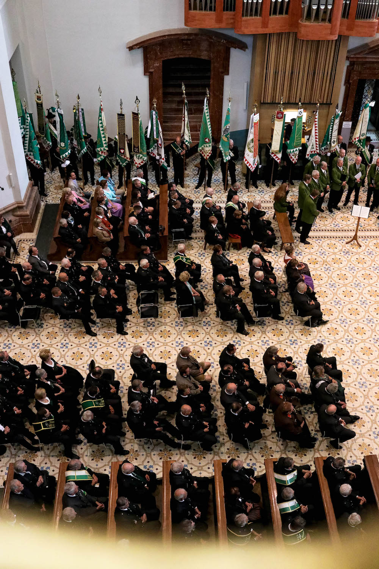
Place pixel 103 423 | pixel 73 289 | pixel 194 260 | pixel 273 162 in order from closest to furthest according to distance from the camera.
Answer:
pixel 103 423 < pixel 73 289 < pixel 194 260 < pixel 273 162

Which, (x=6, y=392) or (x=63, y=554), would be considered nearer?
(x=63, y=554)

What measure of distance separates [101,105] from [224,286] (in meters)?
6.46

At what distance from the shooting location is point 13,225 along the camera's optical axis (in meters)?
12.4

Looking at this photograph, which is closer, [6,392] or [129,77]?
[6,392]

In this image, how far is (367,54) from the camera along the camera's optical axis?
14.2 metres

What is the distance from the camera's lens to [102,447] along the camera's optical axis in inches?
325

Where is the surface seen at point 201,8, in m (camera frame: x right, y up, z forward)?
(0.27, 6.35, 12.65)

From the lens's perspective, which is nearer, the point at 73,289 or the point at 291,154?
the point at 73,289

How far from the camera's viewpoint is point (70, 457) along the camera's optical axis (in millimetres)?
8008

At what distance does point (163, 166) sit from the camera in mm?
13984

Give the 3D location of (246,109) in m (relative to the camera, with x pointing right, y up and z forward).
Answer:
(1.56, 4.83, 15.12)

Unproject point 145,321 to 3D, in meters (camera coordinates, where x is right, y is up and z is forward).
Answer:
(-0.82, -0.69, 10.30)

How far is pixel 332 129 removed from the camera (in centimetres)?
1386

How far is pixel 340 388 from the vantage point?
8.40 meters

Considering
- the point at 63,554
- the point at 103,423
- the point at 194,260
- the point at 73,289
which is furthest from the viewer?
the point at 194,260

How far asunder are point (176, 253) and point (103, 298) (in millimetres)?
1900

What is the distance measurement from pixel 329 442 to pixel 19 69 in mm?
11693

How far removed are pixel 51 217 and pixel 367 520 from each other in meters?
12.5

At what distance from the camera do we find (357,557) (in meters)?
0.95

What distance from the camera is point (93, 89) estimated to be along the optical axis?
48.5ft

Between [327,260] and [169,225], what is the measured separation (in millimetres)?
3495

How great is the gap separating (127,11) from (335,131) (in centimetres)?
602
